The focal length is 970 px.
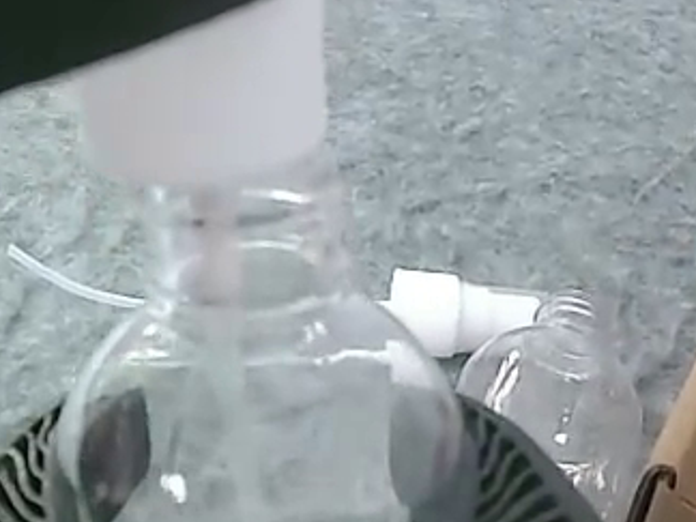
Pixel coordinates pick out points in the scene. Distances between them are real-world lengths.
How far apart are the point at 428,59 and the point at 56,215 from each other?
147 mm

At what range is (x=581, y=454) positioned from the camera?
0.770 ft

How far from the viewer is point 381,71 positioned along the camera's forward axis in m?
0.352

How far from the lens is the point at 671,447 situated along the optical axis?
0.177m

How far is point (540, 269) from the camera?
0.280 m

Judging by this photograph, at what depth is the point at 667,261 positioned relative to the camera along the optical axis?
28.1 centimetres

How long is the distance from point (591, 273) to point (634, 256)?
0.050 ft

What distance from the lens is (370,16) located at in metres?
0.379

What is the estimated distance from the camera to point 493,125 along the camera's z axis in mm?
328

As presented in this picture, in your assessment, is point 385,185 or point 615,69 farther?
point 615,69

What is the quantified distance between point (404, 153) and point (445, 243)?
0.044 metres

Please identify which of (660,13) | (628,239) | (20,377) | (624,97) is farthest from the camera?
(660,13)

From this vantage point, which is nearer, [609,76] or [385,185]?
[385,185]

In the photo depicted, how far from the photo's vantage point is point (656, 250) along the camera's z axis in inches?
11.20

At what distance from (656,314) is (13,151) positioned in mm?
209

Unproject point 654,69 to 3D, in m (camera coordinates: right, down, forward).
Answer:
(0.110, -0.069, 0.350)

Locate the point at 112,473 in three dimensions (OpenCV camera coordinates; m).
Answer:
(-0.023, 0.021, 0.096)

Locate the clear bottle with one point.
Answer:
[235, 417]
